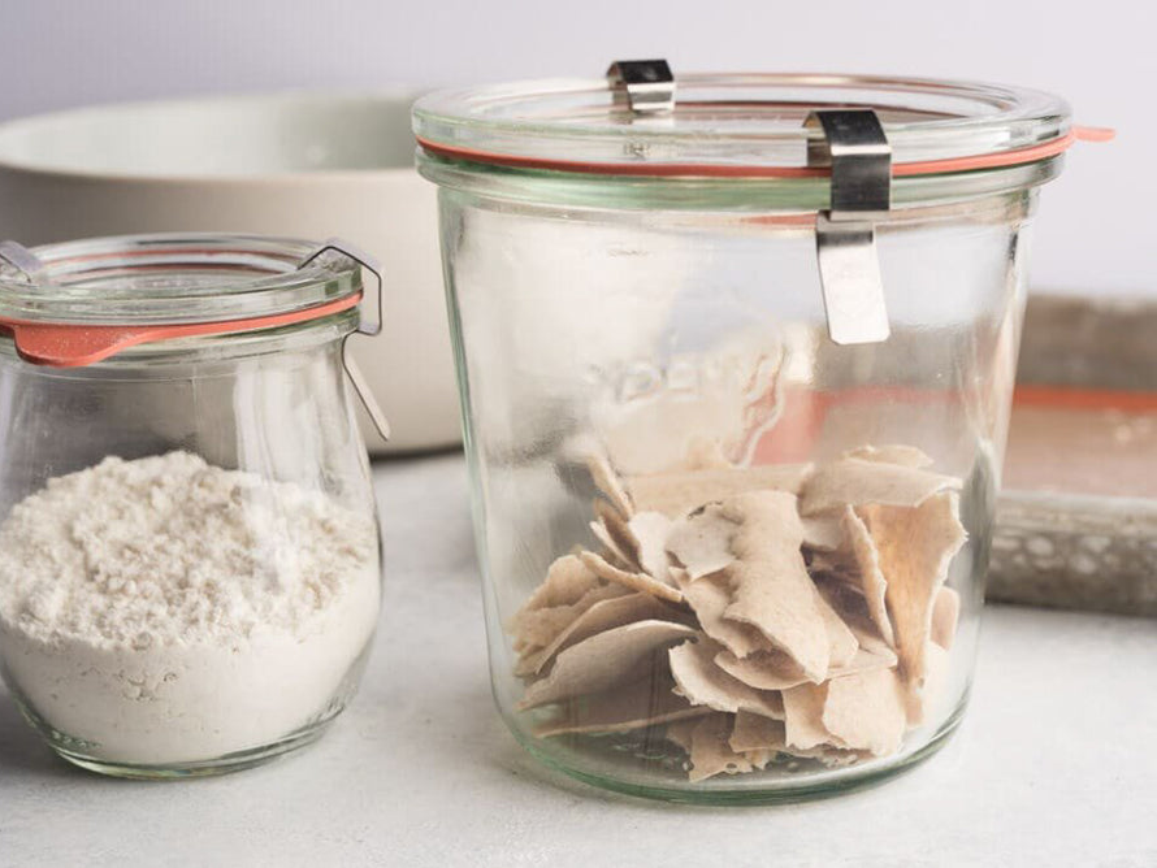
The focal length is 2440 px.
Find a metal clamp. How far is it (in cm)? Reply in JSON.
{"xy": [852, 221], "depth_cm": 38.4}
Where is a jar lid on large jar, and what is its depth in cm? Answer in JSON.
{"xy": [746, 134], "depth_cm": 37.9}
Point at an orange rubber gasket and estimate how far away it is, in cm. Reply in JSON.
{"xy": [761, 173], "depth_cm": 37.7}
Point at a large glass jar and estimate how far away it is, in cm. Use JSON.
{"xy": [737, 412], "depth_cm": 42.4}
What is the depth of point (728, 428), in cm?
42.3
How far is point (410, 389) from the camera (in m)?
0.61
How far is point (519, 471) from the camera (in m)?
0.43
